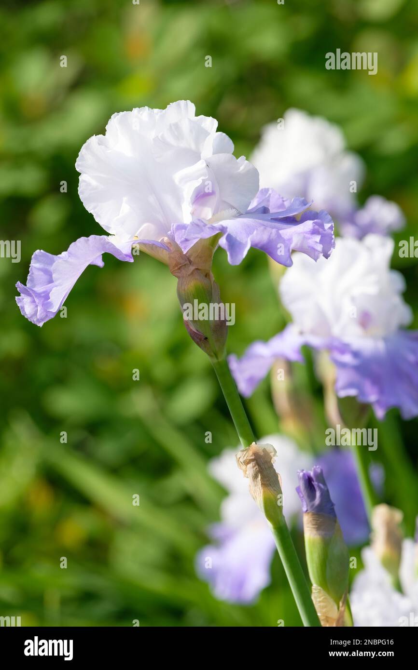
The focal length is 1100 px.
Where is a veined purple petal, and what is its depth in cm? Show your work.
Position in the image: (265, 230)
Edges: (171, 233), (332, 228)
Size in the image = √((332 - 171)² + (233 - 228)²) = 161 px
True size ≈ 6.2 cm
Distance from the camera = focal length × true size / size in the image = 1100 × 6.2 / 161 = 42.4 cm
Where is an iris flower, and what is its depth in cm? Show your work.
Position in the image: (169, 202)
Edges: (34, 253), (325, 213)
Size in the image = √((325 - 34)² + (253 - 213)²) = 294 px
True size ≈ 11.9 cm
Distance from the camera = focal length × true size / size in the image = 1100 × 11.9 / 294 = 44.5 cm
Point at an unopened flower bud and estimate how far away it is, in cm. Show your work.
Position in the image: (323, 549)
Edges: (313, 468), (335, 625)
Size in the image = √((335 - 313)² + (625 - 468)²) = 159 px
True size ≈ 6.7 cm
Distance from the camera = focal length × true size / size in the image = 1100 × 6.7 / 159 = 46.4 cm
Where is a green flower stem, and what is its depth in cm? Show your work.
Position in the image: (279, 529)
Edges: (218, 360), (313, 623)
Size in the image = √((313 - 218)² + (623 - 360)²) = 280 px
True size ≈ 11.1 cm
Distance from the camera = focal length × true size / size in the image = 1100 × 11.1 / 280 = 43.6 cm
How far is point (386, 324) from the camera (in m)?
0.621
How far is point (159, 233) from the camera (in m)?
0.458
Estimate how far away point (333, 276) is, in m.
0.614
